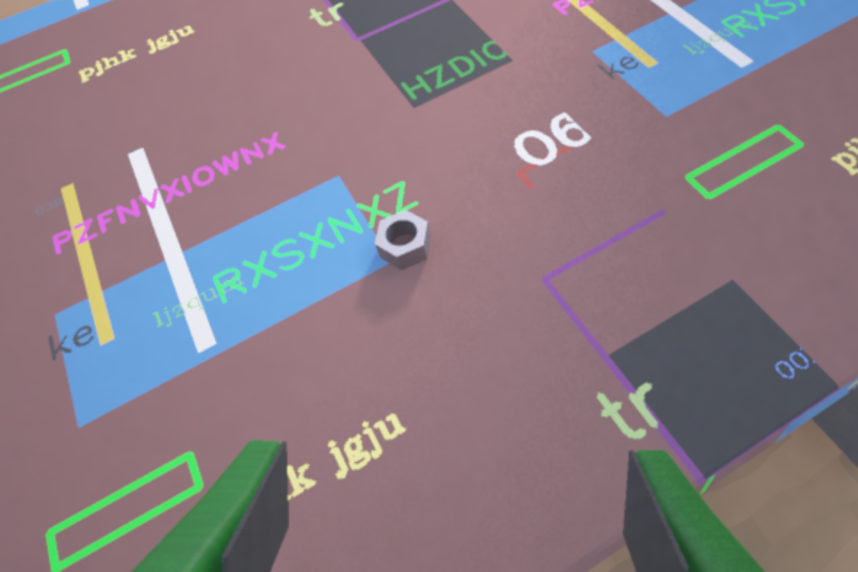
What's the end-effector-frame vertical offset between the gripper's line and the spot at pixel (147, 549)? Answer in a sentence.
That's 4.6 in down, gripper frame.
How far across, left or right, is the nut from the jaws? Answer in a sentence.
It's 1.4 in to the left.
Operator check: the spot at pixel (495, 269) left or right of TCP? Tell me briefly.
The spot at pixel (495, 269)? right.
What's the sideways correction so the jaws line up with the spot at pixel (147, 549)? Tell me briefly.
5.2 in to the left.
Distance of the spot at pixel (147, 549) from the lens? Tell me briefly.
Estimated at 11.3 in.
